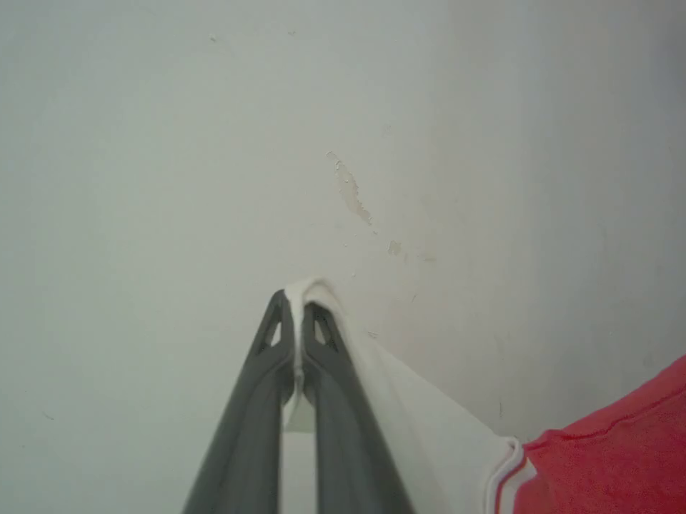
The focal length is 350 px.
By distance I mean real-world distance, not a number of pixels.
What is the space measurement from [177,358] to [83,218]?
15.3 cm

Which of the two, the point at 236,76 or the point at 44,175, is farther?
the point at 236,76

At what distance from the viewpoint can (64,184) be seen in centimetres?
28.6

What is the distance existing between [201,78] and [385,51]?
0.690ft

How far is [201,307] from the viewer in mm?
328

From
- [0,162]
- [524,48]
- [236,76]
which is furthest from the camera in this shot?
[524,48]

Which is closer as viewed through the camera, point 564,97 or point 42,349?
point 42,349

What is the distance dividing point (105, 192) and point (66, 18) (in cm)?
16.6

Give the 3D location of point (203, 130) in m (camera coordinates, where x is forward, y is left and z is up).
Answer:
(0.331, 0.137, 0.124)

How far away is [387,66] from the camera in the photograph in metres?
0.41

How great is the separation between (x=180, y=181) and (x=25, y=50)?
0.18 meters

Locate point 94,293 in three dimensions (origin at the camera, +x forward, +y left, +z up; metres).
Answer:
(0.291, 0.219, -0.032)

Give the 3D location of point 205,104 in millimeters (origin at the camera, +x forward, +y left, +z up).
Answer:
(332, 136, 151)

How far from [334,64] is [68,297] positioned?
1.158 ft

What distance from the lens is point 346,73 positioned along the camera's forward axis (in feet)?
1.28

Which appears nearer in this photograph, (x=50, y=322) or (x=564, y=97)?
(x=50, y=322)

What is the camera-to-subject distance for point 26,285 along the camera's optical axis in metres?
0.27

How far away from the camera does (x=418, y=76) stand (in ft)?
1.37

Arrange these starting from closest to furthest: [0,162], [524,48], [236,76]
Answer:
[0,162], [236,76], [524,48]

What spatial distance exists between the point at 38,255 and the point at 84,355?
0.312 ft

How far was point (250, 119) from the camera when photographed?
0.35 meters

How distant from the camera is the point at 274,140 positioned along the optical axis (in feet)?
1.18

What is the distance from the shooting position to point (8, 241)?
10.55 inches
